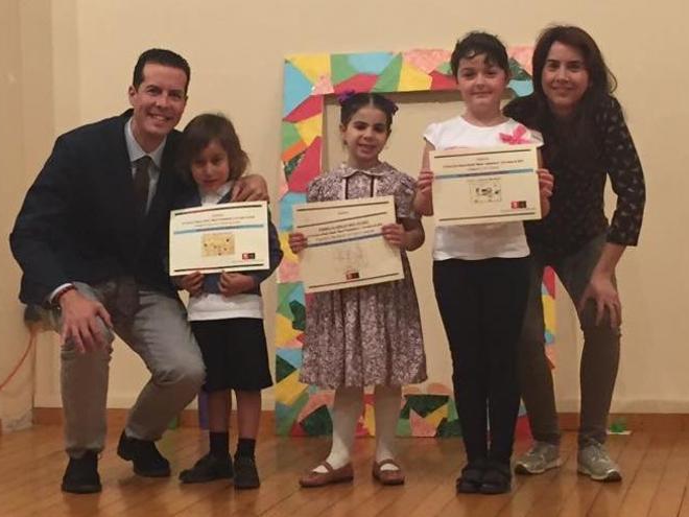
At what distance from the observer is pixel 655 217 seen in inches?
139

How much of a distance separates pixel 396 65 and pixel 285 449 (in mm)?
1334

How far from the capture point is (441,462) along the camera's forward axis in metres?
3.07

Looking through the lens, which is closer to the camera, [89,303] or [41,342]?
[89,303]

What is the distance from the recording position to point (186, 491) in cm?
268

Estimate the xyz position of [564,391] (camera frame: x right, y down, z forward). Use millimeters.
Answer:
(728, 439, 3568)

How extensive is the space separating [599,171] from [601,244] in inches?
7.4

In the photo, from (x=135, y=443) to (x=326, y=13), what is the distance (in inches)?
65.9

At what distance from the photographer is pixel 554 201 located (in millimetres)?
2751

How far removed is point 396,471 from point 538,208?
76cm

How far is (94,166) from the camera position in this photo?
108 inches

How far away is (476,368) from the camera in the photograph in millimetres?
2611

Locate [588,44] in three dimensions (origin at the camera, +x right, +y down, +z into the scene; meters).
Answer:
(0.61, -0.53, 2.68)

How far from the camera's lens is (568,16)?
3.58 metres

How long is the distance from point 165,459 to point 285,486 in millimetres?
458

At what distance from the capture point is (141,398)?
9.34 ft

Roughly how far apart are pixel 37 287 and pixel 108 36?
1.58m

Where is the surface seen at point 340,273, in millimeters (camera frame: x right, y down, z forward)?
(-9, 37, 2707)

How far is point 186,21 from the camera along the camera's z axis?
12.7ft

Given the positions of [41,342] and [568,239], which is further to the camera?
[41,342]

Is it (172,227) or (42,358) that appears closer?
(172,227)
